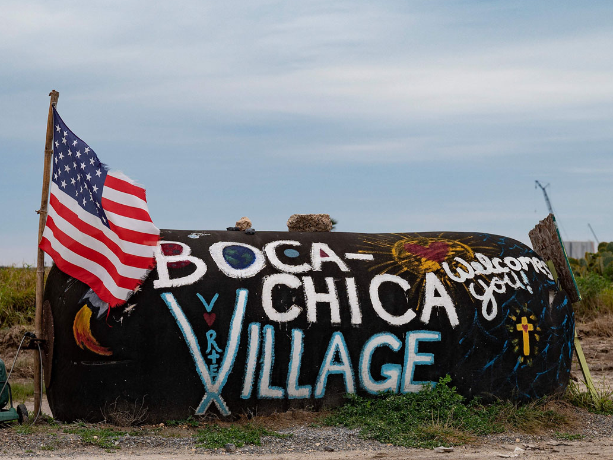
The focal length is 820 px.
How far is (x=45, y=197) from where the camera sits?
917 cm

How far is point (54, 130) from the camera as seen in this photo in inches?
359

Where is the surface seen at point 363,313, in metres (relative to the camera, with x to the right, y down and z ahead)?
(0.61, 0.90, 8.86)

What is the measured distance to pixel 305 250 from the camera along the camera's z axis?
9305 mm

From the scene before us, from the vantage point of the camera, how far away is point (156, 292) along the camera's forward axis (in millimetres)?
8468

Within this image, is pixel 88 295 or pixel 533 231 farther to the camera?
pixel 533 231

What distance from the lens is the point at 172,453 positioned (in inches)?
305

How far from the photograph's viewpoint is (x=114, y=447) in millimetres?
7883

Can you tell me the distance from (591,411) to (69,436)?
19.9ft

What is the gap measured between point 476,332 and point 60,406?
455cm

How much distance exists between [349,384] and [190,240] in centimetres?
236

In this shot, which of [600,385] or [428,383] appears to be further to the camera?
[600,385]

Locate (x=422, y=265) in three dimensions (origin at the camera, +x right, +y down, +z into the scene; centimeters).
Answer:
(134, 40, 945)

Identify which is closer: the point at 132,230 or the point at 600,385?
the point at 132,230

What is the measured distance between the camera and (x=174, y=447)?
7948 millimetres

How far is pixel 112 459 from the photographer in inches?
296

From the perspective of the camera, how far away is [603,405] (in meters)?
10.0

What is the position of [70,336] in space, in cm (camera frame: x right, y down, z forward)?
(-241, 109, 846)

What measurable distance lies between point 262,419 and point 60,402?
2.13m

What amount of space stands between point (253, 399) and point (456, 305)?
2473 mm

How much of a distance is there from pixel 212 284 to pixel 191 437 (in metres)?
1.55
